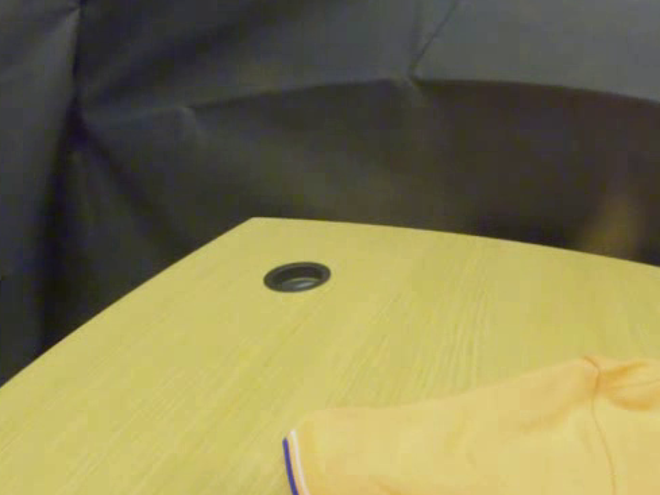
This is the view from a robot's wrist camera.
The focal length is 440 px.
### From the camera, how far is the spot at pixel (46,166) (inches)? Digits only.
25.8

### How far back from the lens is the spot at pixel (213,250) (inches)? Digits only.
18.0

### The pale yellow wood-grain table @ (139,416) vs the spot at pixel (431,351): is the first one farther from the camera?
no

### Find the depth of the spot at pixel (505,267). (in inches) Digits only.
14.3

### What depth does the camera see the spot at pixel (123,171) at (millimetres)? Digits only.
668

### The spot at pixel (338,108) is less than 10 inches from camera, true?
no

